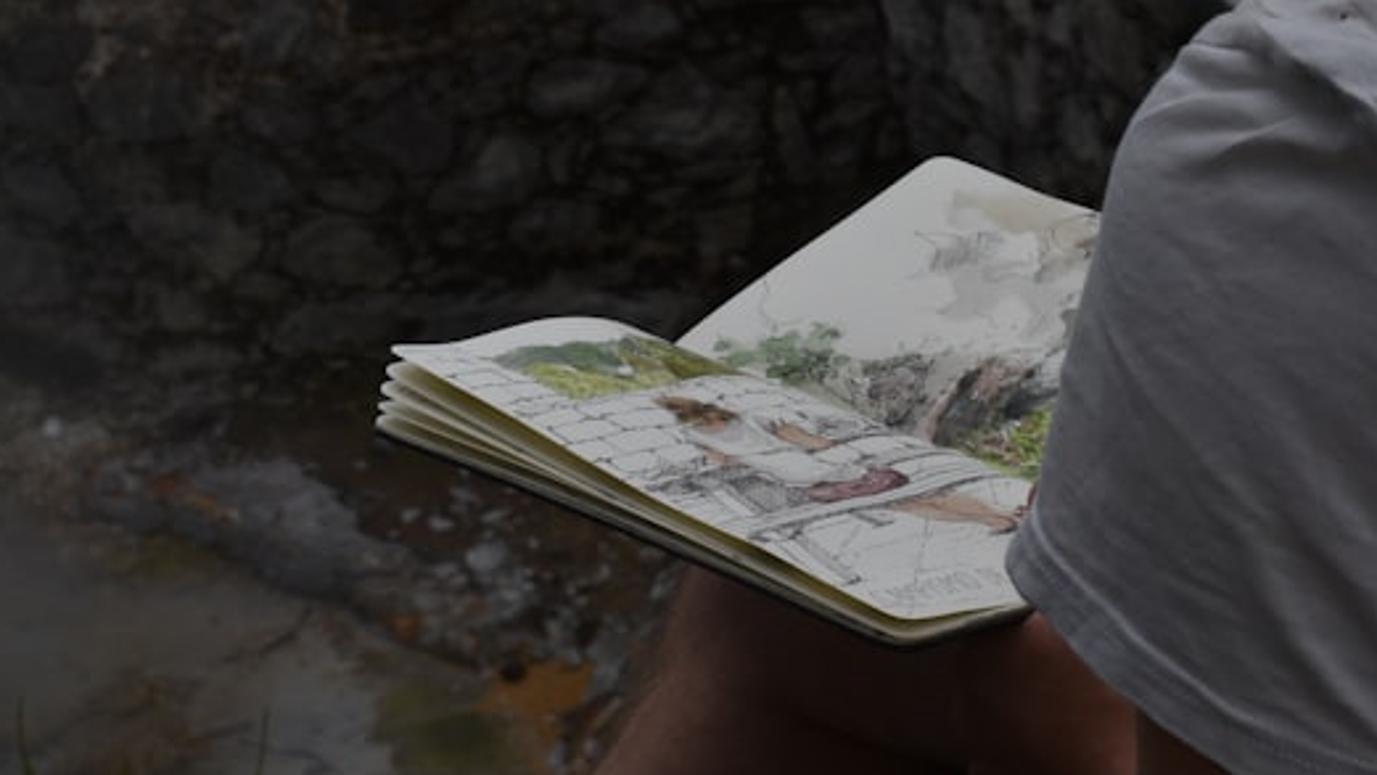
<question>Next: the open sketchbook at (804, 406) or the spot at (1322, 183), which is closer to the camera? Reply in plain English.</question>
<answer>That's the spot at (1322, 183).</answer>
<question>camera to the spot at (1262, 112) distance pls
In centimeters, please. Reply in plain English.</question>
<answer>96.8 cm, roughly.</answer>
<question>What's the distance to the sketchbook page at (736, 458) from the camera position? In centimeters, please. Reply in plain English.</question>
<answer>Around 126.1 cm.</answer>
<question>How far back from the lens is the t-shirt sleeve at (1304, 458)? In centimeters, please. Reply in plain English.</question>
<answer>It's 95.8 cm away.</answer>
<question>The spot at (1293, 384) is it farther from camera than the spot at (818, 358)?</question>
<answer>No.</answer>
